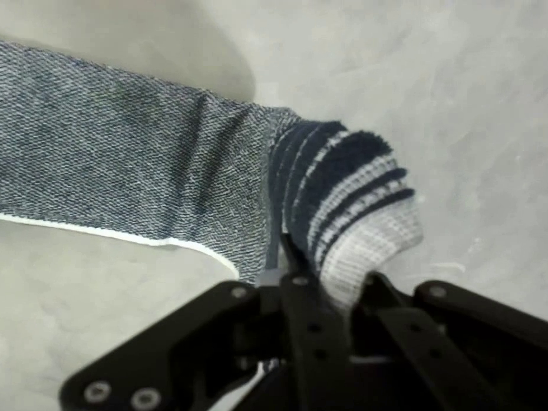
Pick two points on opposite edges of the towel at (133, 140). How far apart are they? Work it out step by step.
Real span ≈ 15.9 cm
Edge pixels: (113, 236), (148, 76)
Apparent span = sqrt((148 - 113)^2 + (236 - 76)^2) = 164 px
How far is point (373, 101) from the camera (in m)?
0.428
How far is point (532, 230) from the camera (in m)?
0.544
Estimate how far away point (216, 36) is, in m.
0.374
